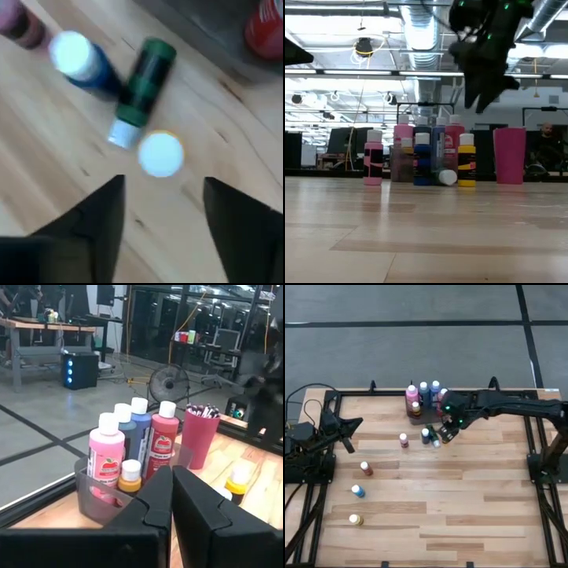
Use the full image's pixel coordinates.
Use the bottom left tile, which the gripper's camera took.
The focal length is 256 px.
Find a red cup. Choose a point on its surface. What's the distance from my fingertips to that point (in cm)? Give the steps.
Where the fingertips would meet: pixel (175, 473), depth ≈ 11.0 cm
Red cup: pixel (200, 436), depth ≈ 54.0 cm
Ahead = object depth - fingertip depth = 54.0 - 11.0 = 43.0 cm
Right of the fingertips ≈ 9.1 cm
Down from the fingertips ≈ -0.3 cm
Distance = √(ahead² + right² + down²) = √(43.0² + 9.1² + (-0.3)²) = 44.0 cm
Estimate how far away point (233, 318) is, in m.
4.456
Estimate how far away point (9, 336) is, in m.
3.095
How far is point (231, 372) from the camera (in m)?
4.616
